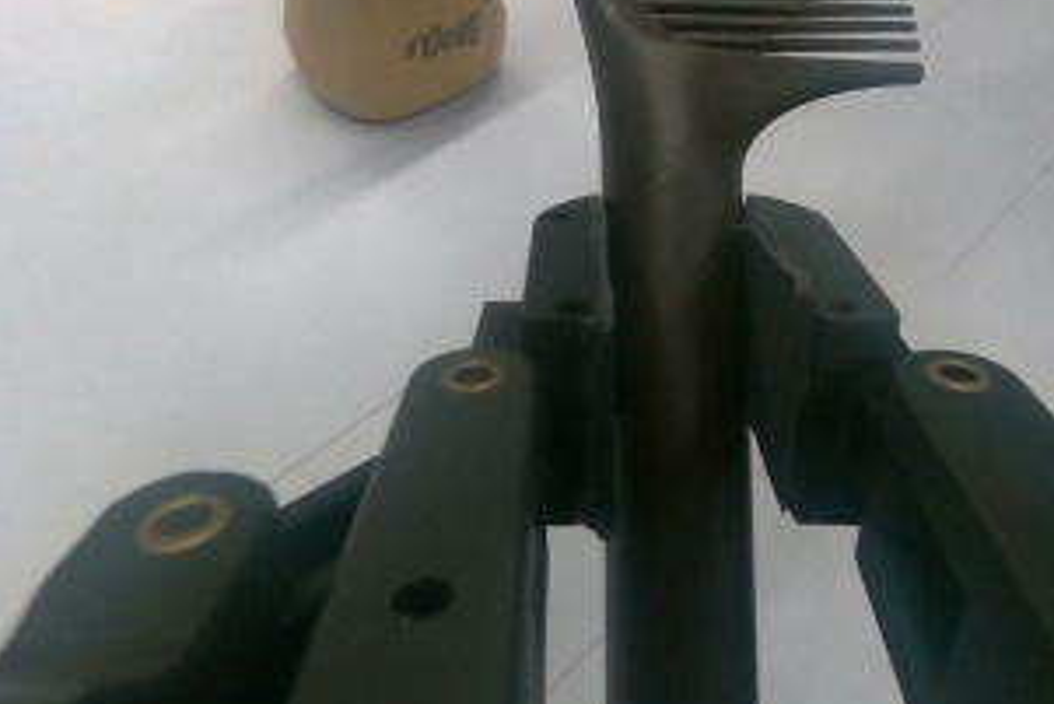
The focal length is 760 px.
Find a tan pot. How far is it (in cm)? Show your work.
Position in the image: (393, 8)
Opposite edges: (285, 17), (502, 17)
Size in the image = 502 − 285 = 217 px
Real size ≈ 7.9 cm
Distance from the camera = focal length × real size ÷ size in the image = 760 × 7.9 ÷ 217 = 27.7 cm
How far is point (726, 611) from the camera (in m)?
0.092
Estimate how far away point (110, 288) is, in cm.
24.0
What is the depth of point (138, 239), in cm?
25.2
